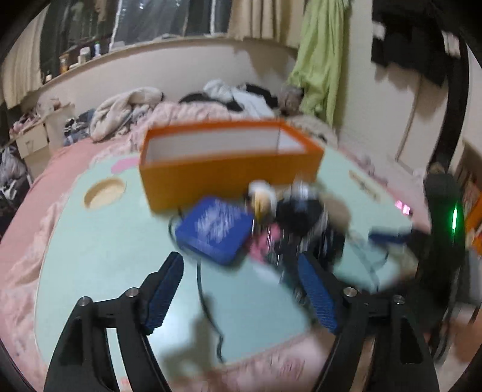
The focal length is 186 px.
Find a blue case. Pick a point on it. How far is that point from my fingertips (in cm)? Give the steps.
Where the fingertips would meet: at (241, 253), depth ≈ 13.1 cm
Blue case: at (215, 229), depth ≈ 17.6 cm
Ahead = object depth - fingertip depth = 17.6 - 13.1 = 4.5 cm
Right of the fingertips ≈ -2.4 cm
Down from the fingertips ≈ -1.2 cm
Distance = √(ahead² + right² + down²) = √(4.5² + (-2.4)² + (-1.2)²) = 5.2 cm
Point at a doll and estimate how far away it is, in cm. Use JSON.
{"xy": [262, 197], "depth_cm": 19.2}
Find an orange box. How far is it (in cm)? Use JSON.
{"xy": [228, 168], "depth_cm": 19.8}
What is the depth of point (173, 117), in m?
0.56
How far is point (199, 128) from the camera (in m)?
0.28
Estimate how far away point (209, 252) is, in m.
0.16
